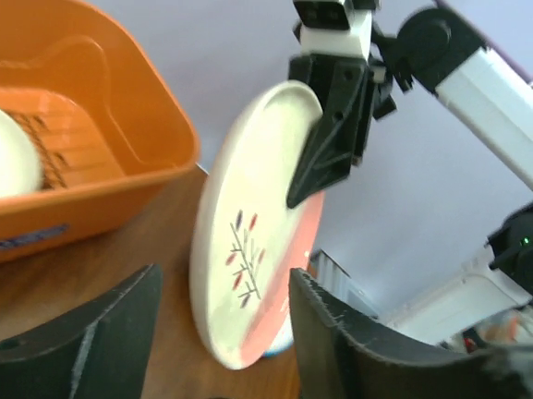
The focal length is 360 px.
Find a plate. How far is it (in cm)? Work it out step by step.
Location: (250, 239)
Edge pixels: (221, 362), (292, 81)
Span in pixels = √((292 - 221)² + (362 - 81)²) = 290 px
Physical span ≈ 18.6 cm
Distance = focal length · physical span / span in pixels = 360 · 18.6 / 290 = 23.1 cm
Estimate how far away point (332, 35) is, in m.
0.30
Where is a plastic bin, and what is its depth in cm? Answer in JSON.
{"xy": [41, 54], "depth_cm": 47.7}
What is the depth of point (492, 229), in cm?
68.7
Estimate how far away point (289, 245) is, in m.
0.31
